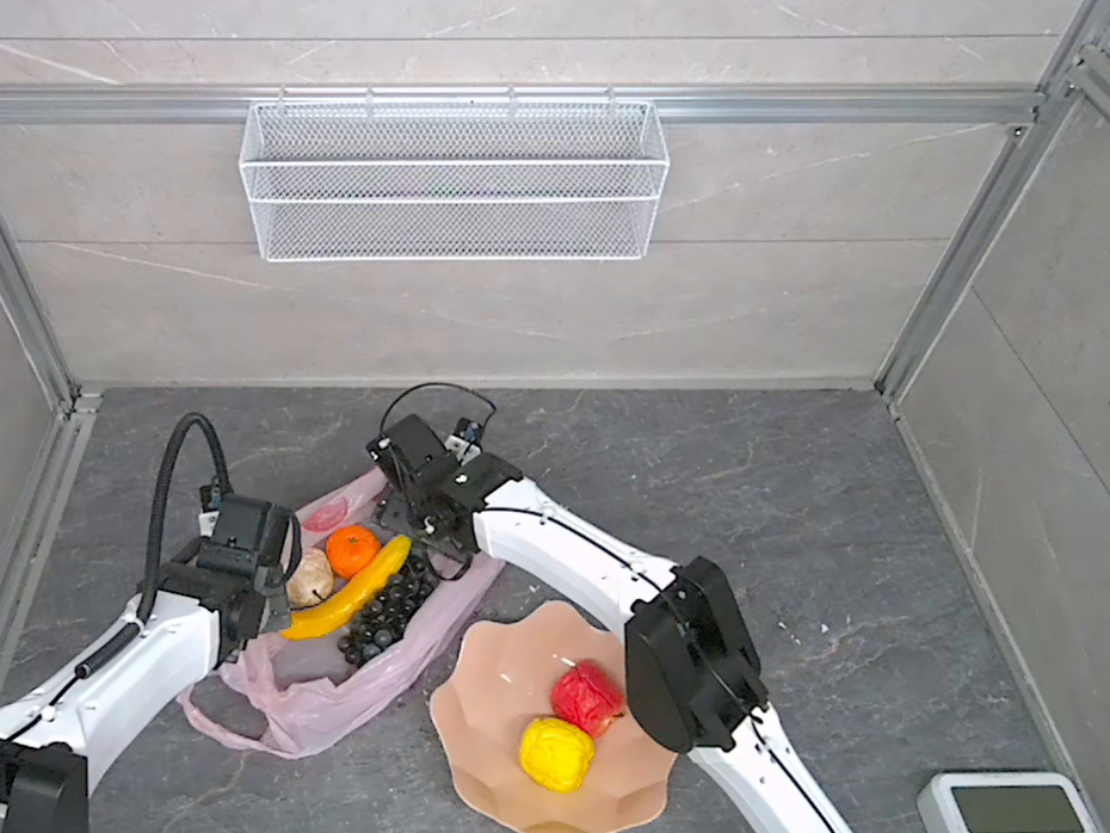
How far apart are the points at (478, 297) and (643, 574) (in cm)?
59.3
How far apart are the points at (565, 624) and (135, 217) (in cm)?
70.4
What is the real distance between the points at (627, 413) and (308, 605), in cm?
52.2
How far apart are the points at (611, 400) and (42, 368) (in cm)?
80.0
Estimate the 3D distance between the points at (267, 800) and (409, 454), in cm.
37.6
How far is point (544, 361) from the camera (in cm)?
124.5
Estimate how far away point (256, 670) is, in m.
0.875
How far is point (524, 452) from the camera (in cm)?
116.1
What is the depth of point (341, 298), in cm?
116.0
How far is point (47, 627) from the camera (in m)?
0.997
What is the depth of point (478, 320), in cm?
118.6
